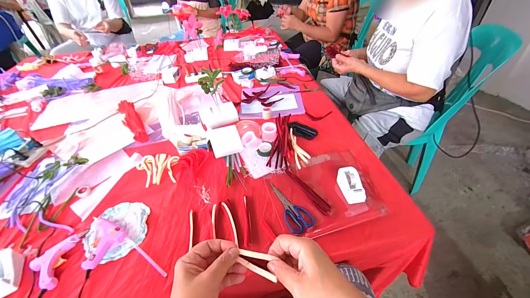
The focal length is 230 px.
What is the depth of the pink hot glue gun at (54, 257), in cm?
56.8
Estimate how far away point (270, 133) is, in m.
0.811
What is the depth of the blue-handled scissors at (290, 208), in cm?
64.3
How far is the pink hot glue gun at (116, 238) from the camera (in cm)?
56.0
